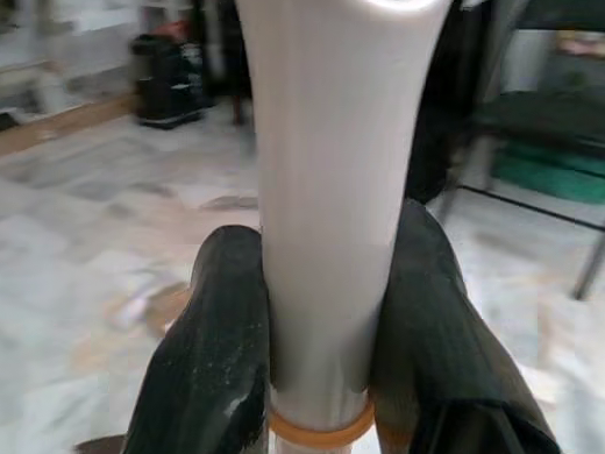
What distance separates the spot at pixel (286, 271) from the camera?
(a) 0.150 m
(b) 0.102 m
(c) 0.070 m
c
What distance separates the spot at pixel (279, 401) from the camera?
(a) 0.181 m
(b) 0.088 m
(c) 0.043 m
b
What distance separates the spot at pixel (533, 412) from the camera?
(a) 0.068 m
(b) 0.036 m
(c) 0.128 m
a
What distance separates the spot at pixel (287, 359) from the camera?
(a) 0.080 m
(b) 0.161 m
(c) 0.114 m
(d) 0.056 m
a
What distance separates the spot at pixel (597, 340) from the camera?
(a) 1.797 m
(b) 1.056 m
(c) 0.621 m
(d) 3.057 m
b
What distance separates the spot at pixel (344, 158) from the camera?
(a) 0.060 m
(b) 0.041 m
a
